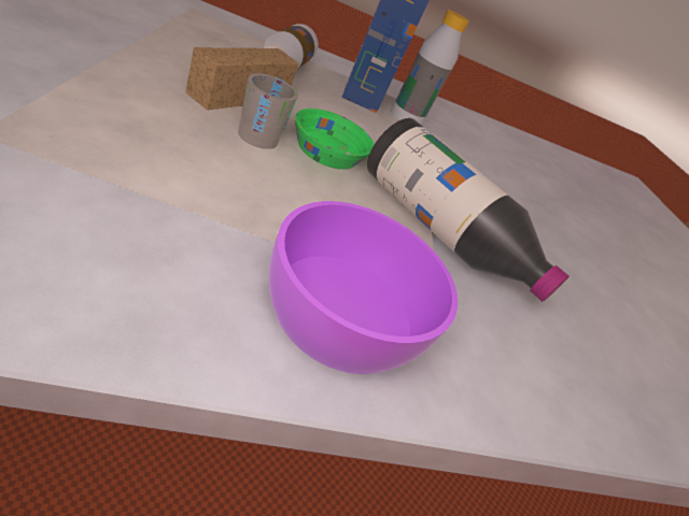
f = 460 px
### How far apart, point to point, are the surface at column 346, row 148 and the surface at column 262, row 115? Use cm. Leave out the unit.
11.2

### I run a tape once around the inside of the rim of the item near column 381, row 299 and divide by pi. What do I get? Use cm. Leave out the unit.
11.2

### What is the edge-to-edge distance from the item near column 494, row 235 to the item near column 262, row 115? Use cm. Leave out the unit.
8.1

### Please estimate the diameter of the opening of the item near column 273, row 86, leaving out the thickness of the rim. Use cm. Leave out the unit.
3.9

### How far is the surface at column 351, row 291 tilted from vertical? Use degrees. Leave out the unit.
90

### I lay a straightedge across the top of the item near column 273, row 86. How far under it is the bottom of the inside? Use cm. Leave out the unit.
4.6

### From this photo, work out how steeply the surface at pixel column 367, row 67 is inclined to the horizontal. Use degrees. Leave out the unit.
90

